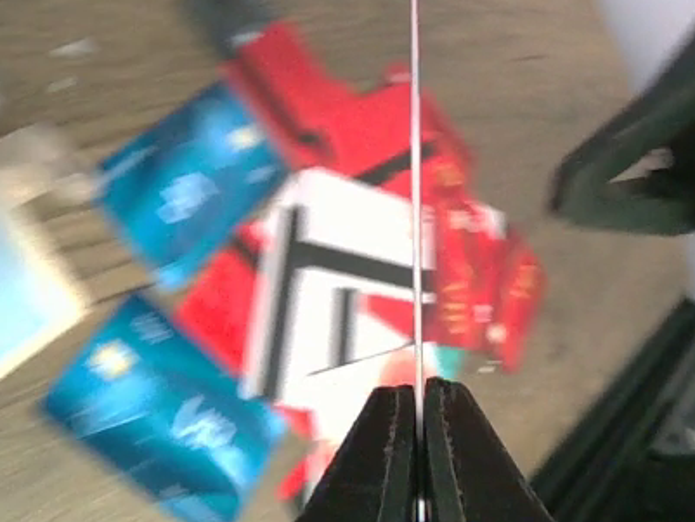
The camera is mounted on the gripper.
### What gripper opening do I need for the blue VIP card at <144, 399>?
4.8 cm.

